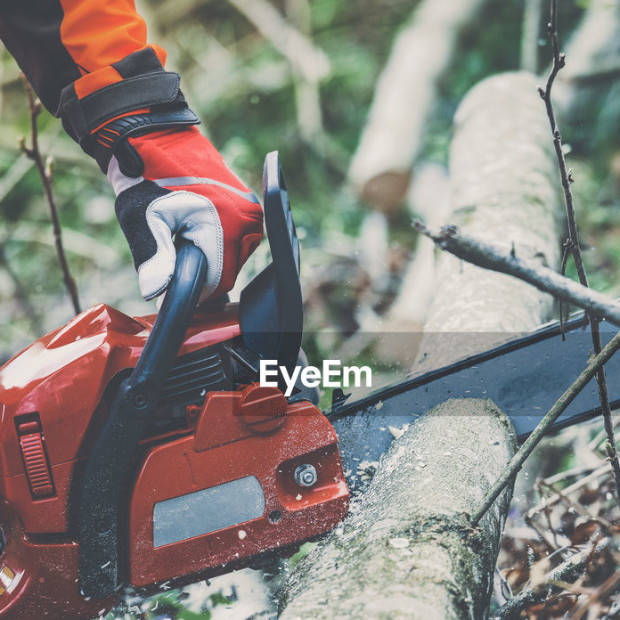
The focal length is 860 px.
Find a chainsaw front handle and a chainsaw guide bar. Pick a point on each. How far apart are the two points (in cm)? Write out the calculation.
Chainsaw front handle: at (129, 429), depth ≈ 59.0 cm
Chainsaw guide bar: at (558, 363), depth ≈ 71.0 cm
Offset in the image plane ≈ 31.9 cm
Depth offset = 71.0 − 59.0 = 12.0 cm
Total distance = √(offset in the image plane² + depth offset²) = √(31.9² + 12.0²) = 34.1 cm
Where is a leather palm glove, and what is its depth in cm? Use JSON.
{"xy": [163, 175], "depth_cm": 61.4}
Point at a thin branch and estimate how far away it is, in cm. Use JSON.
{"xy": [612, 312], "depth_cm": 54.1}
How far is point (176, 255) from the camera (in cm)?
59.0
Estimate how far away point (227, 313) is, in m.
0.631
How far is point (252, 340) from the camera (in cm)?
61.6
